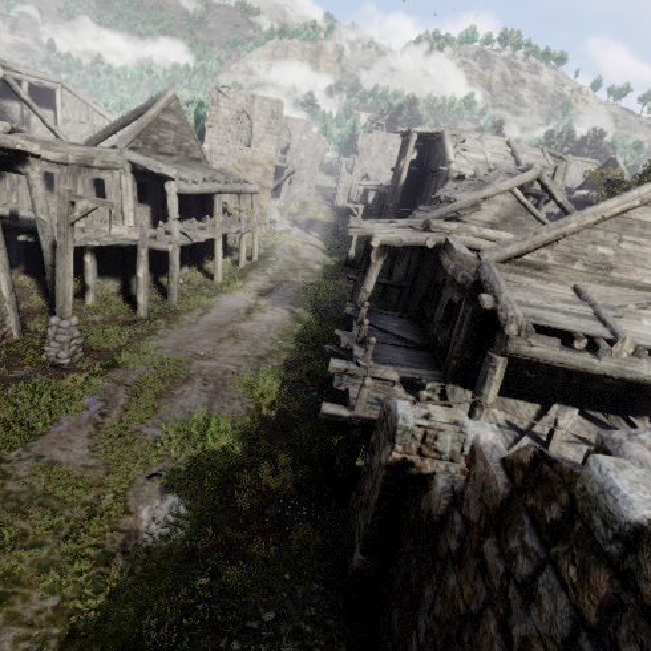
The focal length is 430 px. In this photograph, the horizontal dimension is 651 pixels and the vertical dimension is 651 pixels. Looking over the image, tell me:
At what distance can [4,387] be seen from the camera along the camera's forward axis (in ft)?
35.2

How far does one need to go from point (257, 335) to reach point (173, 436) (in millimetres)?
7334

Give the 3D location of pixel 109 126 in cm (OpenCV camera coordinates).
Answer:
(-1012, -938, 1979)

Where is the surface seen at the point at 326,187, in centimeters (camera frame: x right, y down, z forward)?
(21, -2478, 7495)

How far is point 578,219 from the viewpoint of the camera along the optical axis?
31.5 feet

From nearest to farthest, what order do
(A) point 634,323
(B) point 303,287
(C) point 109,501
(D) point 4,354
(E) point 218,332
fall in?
(C) point 109,501 < (A) point 634,323 < (D) point 4,354 < (E) point 218,332 < (B) point 303,287

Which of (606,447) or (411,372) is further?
(411,372)

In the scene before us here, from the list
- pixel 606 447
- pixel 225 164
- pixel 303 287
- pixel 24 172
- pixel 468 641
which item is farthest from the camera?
pixel 225 164

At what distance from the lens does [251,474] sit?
9.22m

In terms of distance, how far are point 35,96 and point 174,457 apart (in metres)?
40.0

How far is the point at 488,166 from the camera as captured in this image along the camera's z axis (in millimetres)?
25801

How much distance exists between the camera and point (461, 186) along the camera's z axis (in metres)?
21.0

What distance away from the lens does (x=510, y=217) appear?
22.9 metres

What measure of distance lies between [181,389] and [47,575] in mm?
5645

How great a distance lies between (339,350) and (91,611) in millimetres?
7989

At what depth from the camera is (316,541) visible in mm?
7993

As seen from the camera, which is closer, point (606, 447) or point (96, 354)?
point (606, 447)

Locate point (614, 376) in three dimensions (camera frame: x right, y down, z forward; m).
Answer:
(5.74, 1.00, 8.35)

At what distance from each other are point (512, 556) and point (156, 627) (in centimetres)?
539

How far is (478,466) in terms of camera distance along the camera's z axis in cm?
382

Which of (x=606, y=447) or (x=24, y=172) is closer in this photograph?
(x=606, y=447)

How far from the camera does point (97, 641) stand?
5796 millimetres

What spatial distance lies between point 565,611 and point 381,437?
12.8 feet
